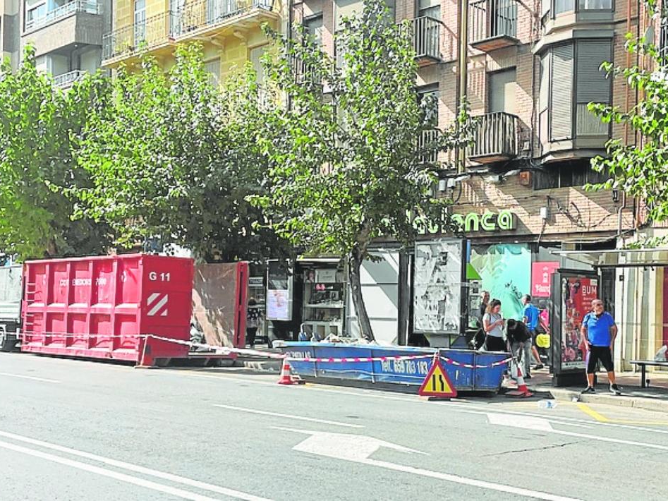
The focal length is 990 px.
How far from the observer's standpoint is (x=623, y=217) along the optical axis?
78.1ft

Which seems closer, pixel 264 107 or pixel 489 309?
pixel 489 309

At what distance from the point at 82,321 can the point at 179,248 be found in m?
9.07

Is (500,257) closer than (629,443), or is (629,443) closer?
(629,443)

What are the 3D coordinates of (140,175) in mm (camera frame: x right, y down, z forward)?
(-4910, -1902, 24999)

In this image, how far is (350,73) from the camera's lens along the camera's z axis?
21.7 meters

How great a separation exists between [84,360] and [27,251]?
7180 millimetres

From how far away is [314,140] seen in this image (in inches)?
828

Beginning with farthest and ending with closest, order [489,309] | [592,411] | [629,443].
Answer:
[489,309] > [592,411] > [629,443]

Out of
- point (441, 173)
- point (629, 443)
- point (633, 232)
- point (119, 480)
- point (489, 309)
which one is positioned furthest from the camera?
point (441, 173)

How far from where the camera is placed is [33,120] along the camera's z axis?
30.8 m

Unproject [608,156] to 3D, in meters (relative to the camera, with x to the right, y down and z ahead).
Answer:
(6.41, -2.20, 23.01)

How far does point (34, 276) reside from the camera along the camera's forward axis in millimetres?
28459

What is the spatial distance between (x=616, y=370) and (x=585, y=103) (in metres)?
6.55

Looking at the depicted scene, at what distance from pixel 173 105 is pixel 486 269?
9.31 m

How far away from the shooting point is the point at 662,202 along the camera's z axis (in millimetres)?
16810

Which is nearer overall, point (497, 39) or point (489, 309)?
point (489, 309)

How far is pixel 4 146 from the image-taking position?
100ft

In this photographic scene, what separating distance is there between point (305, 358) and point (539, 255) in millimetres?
8467

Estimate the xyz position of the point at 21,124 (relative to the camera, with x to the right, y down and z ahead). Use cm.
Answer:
(-959, -387, 3034)

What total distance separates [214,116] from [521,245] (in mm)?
8736

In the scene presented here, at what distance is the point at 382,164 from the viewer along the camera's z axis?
20.8 meters

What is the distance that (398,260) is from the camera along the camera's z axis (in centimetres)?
2735
